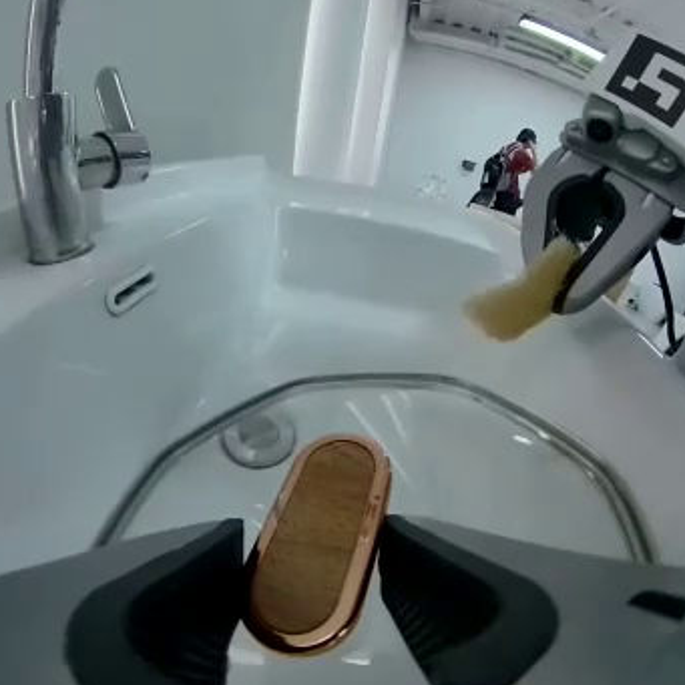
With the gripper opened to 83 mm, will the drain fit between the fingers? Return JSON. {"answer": true}
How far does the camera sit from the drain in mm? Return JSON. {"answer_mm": 252}
